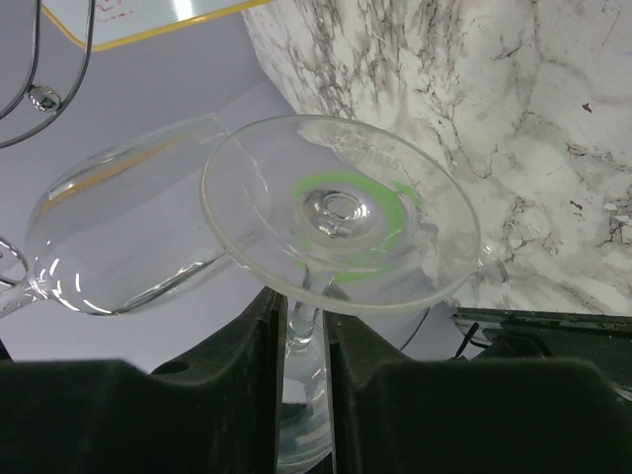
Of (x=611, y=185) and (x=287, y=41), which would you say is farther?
(x=287, y=41)

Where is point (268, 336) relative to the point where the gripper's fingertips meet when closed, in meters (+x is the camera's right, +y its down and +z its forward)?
(-0.009, 0.008, -0.038)

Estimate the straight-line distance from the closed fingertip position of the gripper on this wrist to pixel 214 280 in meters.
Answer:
0.81

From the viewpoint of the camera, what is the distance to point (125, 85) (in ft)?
2.44

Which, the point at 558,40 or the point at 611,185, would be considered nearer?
the point at 558,40

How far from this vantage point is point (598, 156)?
21.3cm

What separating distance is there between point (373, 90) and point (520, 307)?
308mm

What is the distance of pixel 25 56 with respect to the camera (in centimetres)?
58.5

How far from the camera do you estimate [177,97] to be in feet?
2.83

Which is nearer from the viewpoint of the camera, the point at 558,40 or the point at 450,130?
the point at 558,40

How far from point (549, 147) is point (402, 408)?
26.2 centimetres

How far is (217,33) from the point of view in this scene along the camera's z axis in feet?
2.58

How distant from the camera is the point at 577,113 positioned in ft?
0.68

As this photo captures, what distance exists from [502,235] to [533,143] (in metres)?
0.15

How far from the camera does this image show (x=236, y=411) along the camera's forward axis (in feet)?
0.24

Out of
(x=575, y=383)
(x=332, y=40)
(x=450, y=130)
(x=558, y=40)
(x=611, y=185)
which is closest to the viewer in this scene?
(x=575, y=383)

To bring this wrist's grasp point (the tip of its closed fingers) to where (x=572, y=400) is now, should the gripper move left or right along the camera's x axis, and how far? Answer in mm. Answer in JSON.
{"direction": "right", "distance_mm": 26}

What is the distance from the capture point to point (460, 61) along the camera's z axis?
0.874 ft

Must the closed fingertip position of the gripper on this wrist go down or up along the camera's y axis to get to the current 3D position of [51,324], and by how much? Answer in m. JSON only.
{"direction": "down", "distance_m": 0.186}

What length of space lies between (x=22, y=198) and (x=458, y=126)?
892mm

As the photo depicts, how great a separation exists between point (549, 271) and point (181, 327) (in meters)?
0.79

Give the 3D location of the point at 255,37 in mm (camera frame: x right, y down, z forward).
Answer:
(-129, -410, 777)

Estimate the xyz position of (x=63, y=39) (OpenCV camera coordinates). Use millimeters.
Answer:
(-401, -314, 601)

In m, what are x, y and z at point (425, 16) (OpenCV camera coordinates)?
(0.074, -0.156, 0.268)

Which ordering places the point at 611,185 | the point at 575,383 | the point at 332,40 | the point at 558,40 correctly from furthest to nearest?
1. the point at 332,40
2. the point at 611,185
3. the point at 558,40
4. the point at 575,383

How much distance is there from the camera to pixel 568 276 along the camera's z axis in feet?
1.05

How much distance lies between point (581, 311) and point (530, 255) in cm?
6.4
